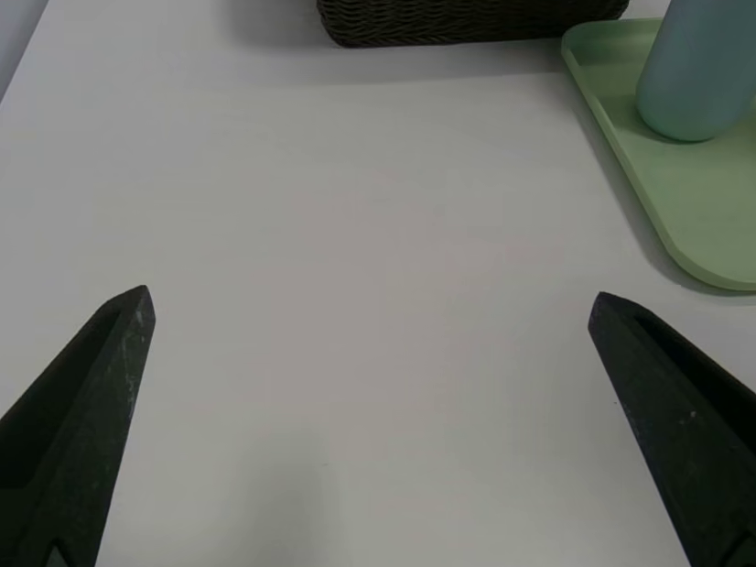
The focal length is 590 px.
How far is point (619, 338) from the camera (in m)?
0.115
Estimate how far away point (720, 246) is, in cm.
32.9
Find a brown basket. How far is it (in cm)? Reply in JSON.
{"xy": [368, 17], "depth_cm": 44.5}
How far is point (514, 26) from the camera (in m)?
0.461
